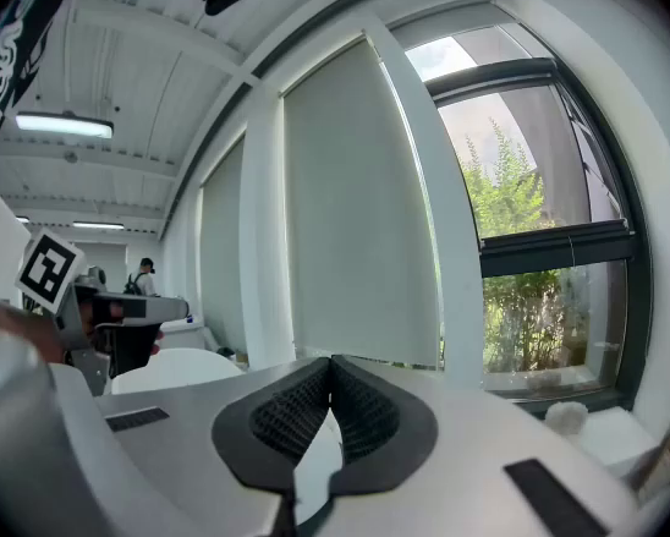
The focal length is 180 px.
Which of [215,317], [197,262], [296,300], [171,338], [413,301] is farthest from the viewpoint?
[197,262]

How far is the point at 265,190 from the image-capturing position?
97.8cm

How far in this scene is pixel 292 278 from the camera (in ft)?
3.213

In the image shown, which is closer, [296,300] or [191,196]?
[296,300]

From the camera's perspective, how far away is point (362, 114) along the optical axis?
2.327 ft

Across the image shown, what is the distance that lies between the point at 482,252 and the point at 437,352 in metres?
0.375

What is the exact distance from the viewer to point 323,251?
2.791 feet

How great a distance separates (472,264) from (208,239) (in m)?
2.353

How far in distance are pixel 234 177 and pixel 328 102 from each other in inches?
44.19

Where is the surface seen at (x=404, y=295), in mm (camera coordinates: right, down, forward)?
(246, 96, 636)

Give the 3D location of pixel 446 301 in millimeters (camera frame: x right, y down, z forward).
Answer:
(322, 96, 487)

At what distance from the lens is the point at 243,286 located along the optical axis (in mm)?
986

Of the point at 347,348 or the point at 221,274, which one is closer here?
the point at 347,348

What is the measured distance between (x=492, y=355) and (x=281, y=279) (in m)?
1.027

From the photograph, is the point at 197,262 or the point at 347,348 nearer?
the point at 347,348

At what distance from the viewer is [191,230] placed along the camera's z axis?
6.919ft

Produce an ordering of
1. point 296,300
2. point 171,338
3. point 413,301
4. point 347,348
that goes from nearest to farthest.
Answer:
point 413,301, point 347,348, point 296,300, point 171,338

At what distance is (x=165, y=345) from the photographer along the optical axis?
119.5 cm

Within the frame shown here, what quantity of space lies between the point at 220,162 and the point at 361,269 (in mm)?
2068

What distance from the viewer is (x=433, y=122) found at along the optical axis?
1.457 ft

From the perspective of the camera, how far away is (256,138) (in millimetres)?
980

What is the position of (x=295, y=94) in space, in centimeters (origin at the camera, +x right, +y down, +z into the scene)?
(-27.1, -122.4, 99.2)

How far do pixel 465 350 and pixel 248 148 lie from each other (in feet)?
4.963
